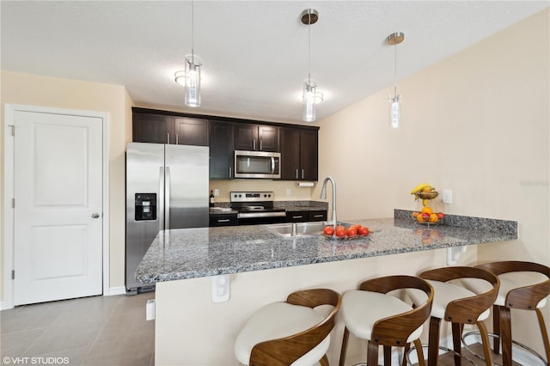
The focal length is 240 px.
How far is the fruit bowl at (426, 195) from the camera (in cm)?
210.7
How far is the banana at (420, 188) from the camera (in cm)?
216.5
